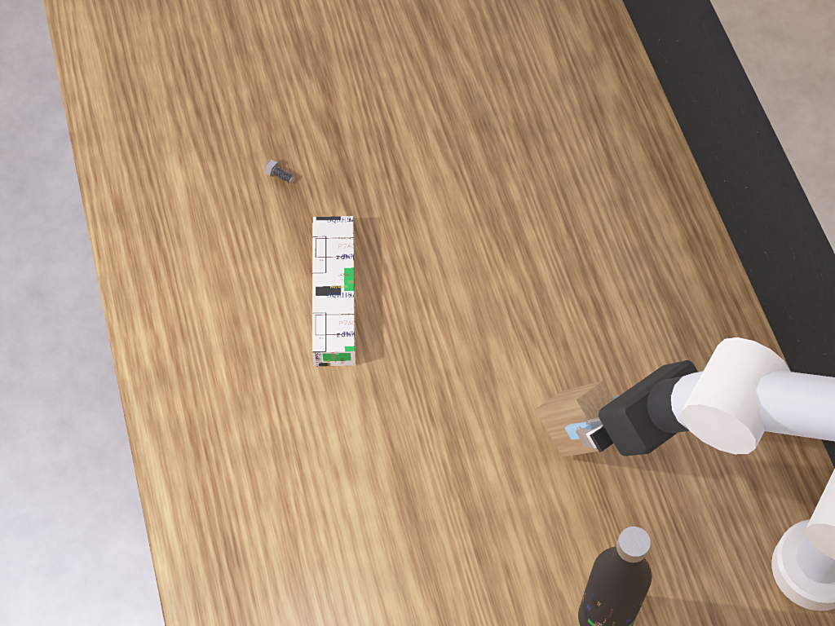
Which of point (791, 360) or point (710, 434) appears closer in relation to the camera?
point (710, 434)

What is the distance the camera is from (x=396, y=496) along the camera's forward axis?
64.52 inches

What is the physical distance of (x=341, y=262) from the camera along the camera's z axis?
1749mm

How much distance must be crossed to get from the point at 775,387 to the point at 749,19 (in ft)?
5.411

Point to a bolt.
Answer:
(278, 172)

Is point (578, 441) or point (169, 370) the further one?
point (169, 370)

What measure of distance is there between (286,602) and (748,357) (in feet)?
1.929

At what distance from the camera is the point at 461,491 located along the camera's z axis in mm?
1642

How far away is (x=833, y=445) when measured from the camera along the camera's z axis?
1646 millimetres

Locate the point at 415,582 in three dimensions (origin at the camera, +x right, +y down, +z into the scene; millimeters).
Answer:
(-2, 296, 1589)

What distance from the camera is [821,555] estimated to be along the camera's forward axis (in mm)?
1502

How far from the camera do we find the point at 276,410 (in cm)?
169.2

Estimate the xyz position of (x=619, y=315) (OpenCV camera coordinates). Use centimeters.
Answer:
(24.6, 0.2, 175.8)

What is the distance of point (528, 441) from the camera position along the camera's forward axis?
167.4cm

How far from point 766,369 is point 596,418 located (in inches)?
10.33

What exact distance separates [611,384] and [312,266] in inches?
15.13

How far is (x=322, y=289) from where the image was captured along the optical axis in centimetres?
173.0

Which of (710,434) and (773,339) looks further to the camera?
(773,339)
